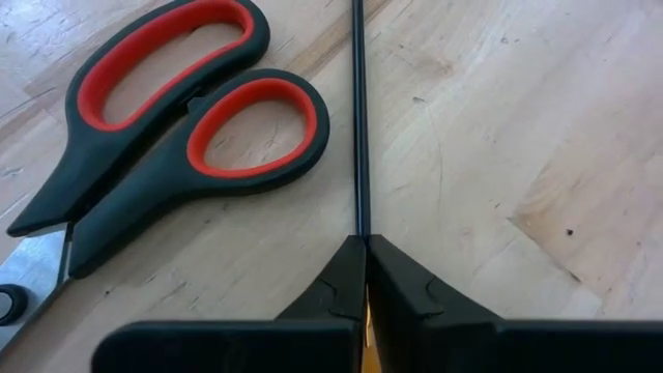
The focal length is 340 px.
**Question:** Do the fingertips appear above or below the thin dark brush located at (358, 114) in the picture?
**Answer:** below

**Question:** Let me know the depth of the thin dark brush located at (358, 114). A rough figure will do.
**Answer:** 116 mm

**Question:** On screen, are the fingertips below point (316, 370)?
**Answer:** no

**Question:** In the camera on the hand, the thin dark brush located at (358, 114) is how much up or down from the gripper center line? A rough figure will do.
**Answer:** 40 mm up

